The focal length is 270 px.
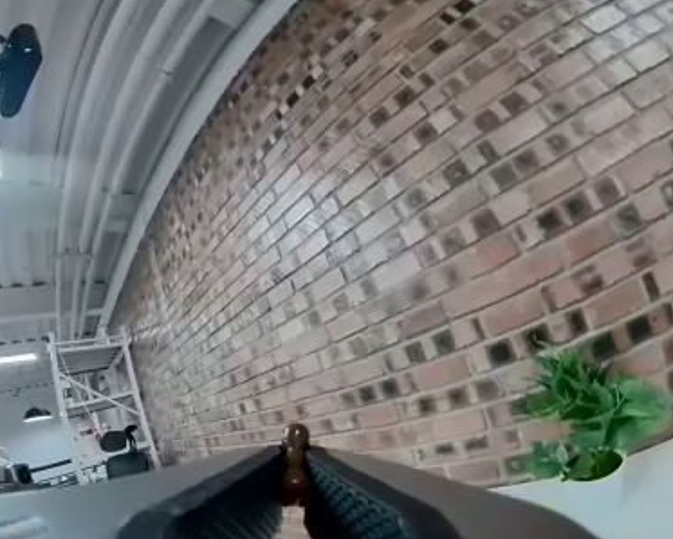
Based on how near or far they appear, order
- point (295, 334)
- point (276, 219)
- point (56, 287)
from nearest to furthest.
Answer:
1. point (295, 334)
2. point (276, 219)
3. point (56, 287)

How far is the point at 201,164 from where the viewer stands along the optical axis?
3.748 ft

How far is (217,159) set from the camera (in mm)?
1064

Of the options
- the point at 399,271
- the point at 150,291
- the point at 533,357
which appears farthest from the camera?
the point at 150,291

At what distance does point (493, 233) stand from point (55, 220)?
2640 mm

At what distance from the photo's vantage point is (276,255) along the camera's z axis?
83.6 centimetres

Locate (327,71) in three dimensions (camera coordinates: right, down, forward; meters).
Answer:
(-0.013, -0.601, 0.756)

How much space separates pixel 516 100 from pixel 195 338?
1.365m

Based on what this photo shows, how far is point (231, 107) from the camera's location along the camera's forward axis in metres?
1.031

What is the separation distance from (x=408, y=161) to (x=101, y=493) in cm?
68.8

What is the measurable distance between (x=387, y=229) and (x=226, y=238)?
64.4 cm

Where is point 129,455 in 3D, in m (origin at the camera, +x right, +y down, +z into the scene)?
(-1.189, 1.047, 1.068)

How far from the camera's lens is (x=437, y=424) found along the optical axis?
0.533 m

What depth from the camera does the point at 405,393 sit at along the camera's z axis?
583mm

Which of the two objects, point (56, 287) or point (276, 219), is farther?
point (56, 287)

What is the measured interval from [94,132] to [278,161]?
3.647 ft

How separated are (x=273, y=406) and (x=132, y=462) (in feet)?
3.715

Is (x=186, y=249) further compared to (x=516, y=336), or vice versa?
(x=186, y=249)

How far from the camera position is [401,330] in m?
0.602

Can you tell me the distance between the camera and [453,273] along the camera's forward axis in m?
0.550

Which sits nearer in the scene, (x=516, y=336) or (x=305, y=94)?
(x=516, y=336)

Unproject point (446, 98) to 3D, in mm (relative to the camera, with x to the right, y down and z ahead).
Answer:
(250, -386, 567)

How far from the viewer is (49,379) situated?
8.586ft
